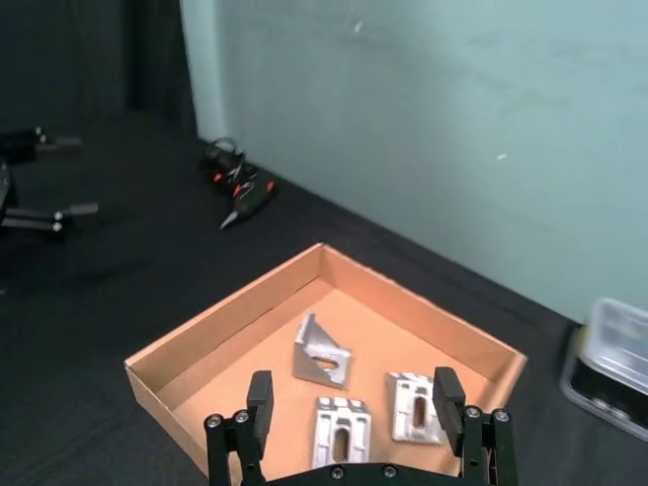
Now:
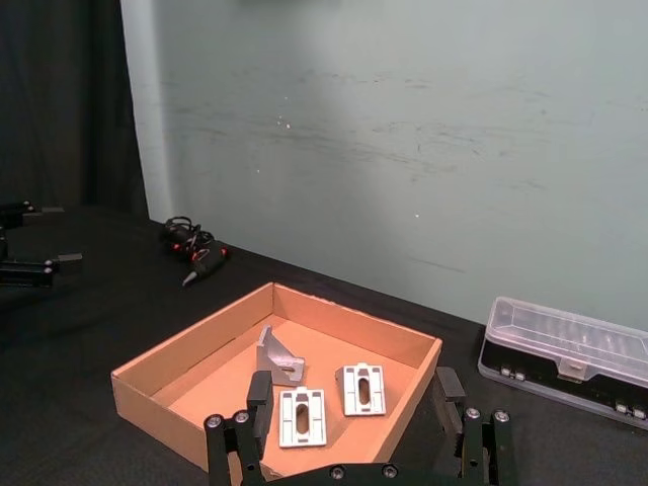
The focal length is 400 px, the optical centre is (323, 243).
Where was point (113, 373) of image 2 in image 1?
[127, 362]
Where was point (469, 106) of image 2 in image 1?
[609, 16]
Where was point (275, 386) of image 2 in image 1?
[312, 384]
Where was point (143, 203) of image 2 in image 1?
[190, 109]
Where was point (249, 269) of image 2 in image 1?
[298, 210]
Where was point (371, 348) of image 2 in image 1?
[434, 343]
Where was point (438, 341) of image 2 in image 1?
[522, 358]
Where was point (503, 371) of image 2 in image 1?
[598, 402]
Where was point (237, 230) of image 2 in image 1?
[290, 146]
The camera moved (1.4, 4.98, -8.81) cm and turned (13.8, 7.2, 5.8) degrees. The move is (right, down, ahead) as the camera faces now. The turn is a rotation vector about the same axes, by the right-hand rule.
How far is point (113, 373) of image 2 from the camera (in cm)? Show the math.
Same point in image 1: (127, 362)
Lens distortion: small
With the camera's turn undone = (127, 362) rotated by (-13.8, -7.2, -5.8) degrees = (52, 520)
Shift in y = 520 - 373 = 147 px
Pixels from centre = 520 - 243 = 277 px
Depth = (focal length × move down - pixels from centre × move ahead) / shift = (400 × 4.98 - 277 × (-8.81)) / 147 = (1992 - (-2440.37)) / 147 = 4432.37 / 147 = 30.2 cm
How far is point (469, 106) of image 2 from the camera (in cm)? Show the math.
Same point in image 1: (609, 16)
Lens distortion: small
With the camera's turn undone = (609, 16) rotated by (-13.8, -7.2, -5.8) degrees = (500, 120)
Shift in x = 500 - 469 = 31 px
Pixels from centre = 500 - 323 = 177 px
Depth = (focal length × move right - pixels from centre × move ahead) / shift = (400 × 1.4 - 177 × (-8.81)) / 31 = (560 - (-1559.37)) / 31 = 2119.37 / 31 = 68.4 cm
